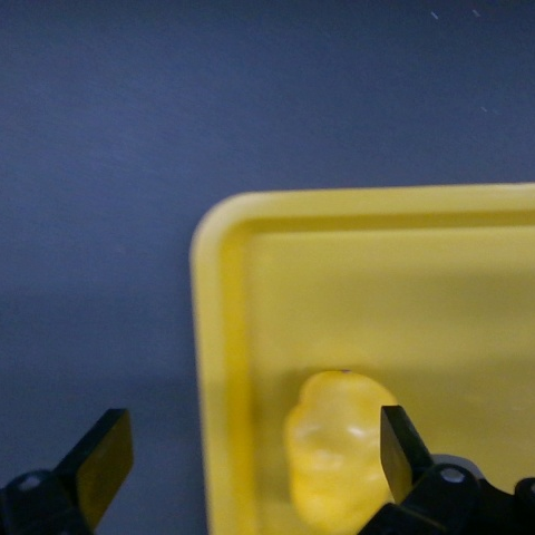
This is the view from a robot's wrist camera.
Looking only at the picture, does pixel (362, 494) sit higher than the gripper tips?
No.
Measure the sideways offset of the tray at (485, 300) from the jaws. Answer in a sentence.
The left/right displacement of the tray relative to the tool tip is 13.3 centimetres right.
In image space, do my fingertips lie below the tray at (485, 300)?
Yes.
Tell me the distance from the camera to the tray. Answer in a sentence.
The picture puts the tray at a depth of 26.3 centimetres.
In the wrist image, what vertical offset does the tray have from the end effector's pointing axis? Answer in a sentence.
For the arm to point straight at the tray, its up/down shift in the gripper's own frame is 3.6 centimetres up.
